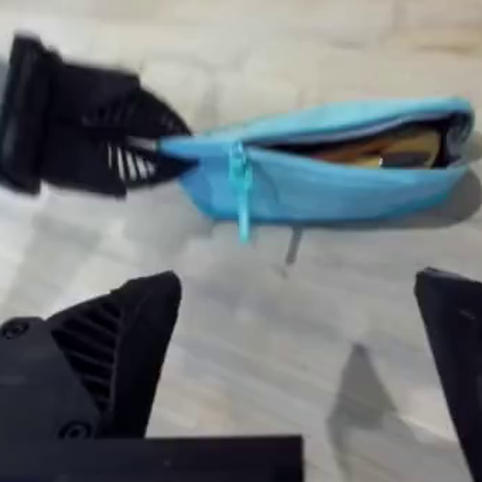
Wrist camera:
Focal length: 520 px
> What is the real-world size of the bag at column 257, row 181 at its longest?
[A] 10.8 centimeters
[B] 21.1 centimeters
B
